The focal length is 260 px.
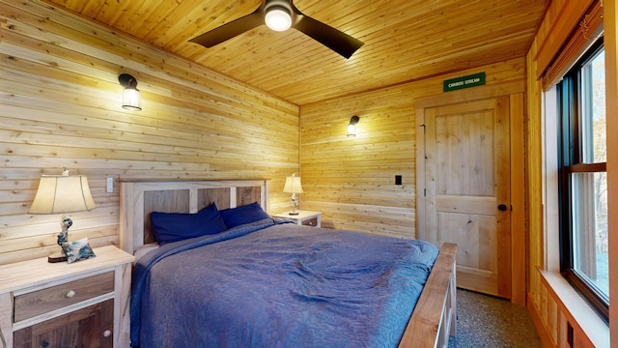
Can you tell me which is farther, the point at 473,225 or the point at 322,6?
the point at 473,225

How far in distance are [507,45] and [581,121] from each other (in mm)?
1101

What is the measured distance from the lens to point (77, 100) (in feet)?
6.64

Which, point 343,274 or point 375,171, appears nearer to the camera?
point 343,274

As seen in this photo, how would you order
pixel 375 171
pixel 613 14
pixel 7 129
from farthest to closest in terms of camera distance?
pixel 375 171 > pixel 7 129 > pixel 613 14

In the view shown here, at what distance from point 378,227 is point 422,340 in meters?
2.70

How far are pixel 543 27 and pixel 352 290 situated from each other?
2510 millimetres

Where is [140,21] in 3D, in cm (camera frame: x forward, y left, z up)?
(212, 139, 125)

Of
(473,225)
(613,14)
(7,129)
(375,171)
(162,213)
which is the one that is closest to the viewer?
(613,14)

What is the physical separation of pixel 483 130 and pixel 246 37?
105 inches

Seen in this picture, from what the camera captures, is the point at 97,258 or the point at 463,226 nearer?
the point at 97,258

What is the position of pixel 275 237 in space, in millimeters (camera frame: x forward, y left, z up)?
(2375, 306, -581)

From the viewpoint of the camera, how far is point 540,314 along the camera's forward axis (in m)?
2.20

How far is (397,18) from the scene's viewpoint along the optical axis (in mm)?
2061

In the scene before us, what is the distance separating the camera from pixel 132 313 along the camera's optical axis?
1772 millimetres

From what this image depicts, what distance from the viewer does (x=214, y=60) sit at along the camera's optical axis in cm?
278

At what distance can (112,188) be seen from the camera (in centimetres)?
219

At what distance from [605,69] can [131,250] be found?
320cm

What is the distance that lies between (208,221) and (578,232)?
3.00 meters

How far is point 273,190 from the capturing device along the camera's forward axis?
3865 mm

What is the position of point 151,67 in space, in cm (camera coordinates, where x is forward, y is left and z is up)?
(247, 151, 102)

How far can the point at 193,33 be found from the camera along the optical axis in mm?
2275

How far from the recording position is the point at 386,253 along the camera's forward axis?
190 cm
